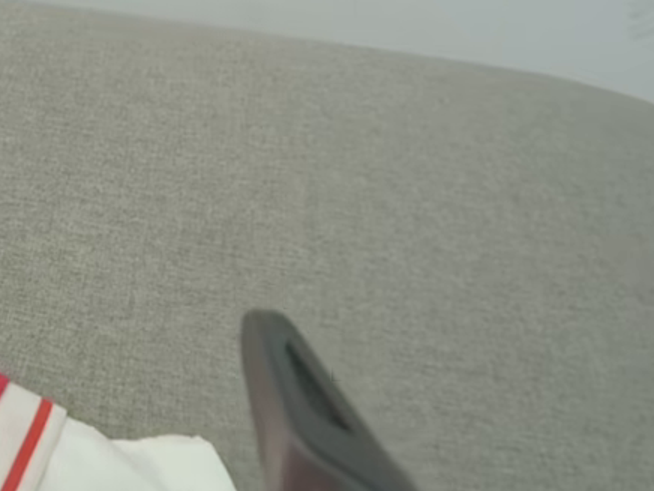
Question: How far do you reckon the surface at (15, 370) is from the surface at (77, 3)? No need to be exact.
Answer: 0.44 m

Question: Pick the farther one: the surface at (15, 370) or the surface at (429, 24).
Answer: the surface at (429, 24)

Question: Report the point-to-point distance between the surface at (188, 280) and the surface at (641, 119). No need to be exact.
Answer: 0.32 m

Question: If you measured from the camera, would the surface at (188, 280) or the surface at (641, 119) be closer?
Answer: the surface at (188, 280)

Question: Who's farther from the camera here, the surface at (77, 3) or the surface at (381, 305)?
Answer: the surface at (77, 3)

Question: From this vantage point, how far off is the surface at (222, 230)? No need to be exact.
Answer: 0.29 m

